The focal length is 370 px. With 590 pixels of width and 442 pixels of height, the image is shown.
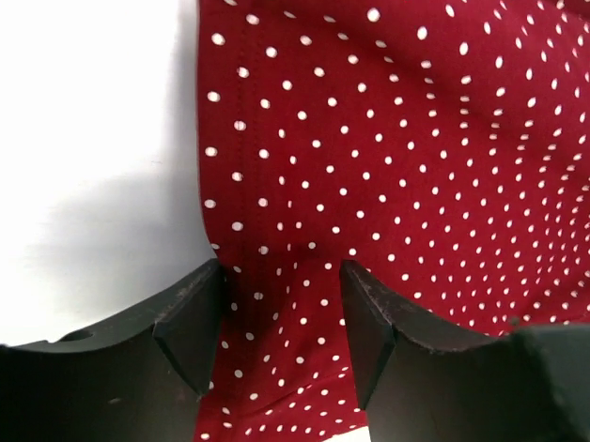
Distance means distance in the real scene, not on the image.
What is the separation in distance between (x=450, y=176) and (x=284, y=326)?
0.308ft

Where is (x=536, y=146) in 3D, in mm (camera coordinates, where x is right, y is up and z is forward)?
(108, 33, 163)

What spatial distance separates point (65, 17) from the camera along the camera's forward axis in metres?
0.098

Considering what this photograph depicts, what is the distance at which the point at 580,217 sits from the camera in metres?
0.197

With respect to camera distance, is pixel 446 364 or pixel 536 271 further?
pixel 536 271

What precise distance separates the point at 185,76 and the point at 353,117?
58 mm

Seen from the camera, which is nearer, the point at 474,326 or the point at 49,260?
the point at 49,260

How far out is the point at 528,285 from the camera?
7.89 inches

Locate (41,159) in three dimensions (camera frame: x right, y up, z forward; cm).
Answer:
(-7.5, 1.8, 10.8)

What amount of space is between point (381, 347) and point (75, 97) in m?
0.108

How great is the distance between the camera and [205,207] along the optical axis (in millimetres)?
125

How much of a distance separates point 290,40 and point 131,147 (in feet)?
0.199

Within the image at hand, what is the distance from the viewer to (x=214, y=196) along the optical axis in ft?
0.406

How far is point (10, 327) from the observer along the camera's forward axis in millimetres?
122

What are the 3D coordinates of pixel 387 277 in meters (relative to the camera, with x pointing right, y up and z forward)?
(0.041, -0.025, 0.161)

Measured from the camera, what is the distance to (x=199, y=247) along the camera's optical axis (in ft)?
0.457

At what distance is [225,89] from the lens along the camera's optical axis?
0.114 metres

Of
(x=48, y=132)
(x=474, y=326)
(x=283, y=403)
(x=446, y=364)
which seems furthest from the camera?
(x=474, y=326)

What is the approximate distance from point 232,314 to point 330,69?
0.095 meters

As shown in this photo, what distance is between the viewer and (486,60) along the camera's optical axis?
0.444 ft

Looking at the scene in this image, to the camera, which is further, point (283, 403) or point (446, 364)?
point (283, 403)

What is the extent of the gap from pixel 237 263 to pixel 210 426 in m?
0.071

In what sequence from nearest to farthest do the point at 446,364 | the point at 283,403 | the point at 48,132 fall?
the point at 446,364
the point at 48,132
the point at 283,403
